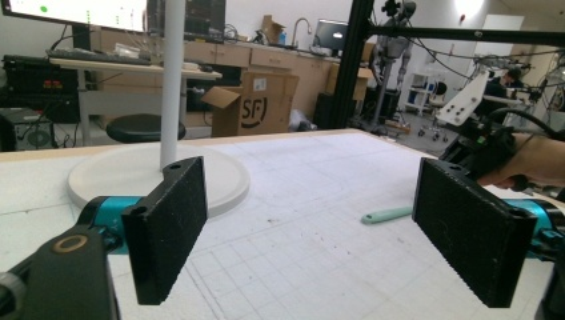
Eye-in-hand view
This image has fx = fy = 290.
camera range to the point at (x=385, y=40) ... 11 feet
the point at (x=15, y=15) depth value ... 4 feet
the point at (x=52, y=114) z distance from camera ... 8 feet
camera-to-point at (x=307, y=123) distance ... 9 feet
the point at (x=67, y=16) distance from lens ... 5 feet
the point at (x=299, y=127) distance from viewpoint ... 9 feet
